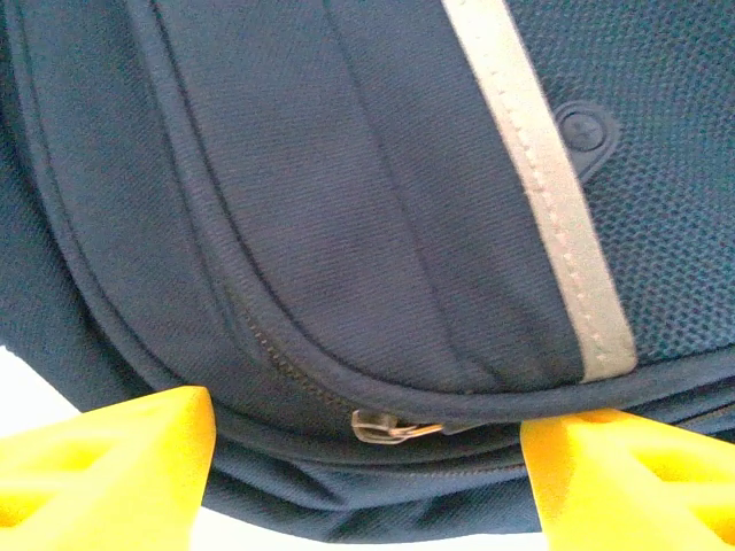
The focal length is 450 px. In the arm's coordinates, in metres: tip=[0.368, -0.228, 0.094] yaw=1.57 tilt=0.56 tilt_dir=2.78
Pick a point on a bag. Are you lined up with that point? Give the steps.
Bag: at (315, 211)
Going straight down, the gripper lands at: (369, 414)
Offset right in the image ≈ -0.013 m
Offset up in the image ≈ 0.041 m
Image right, in the arm's axes = (cos(yaw), sin(yaw)) = (cos(1.57), sin(1.57)) = (0.001, 1.000)
Image up, in the arm's axes = (-sin(yaw), cos(yaw)) = (-1.000, 0.001)
Move = offset right × image right + offset up × image up = -0.013 × (0.001, 1.000) + 0.041 × (-1.000, 0.001) = (-0.041, -0.013) m
Goal = tip + move = (0.368, -0.228) + (-0.041, -0.013) = (0.327, -0.241) m
Length of the move = √((-0.041)² + (-0.013)²) = 0.043 m
Lined up (within 0.02 m)? 0.043 ≥ 0.02, so no
